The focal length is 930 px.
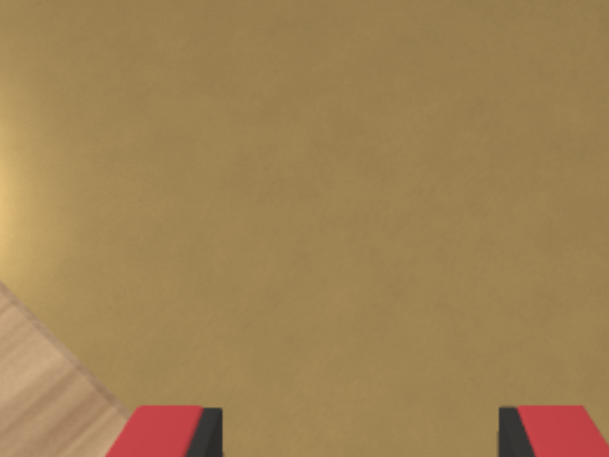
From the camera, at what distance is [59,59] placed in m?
1.30

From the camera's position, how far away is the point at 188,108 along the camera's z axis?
1282 mm

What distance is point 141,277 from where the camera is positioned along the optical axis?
3.844 ft

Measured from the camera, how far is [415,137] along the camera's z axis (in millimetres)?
1285
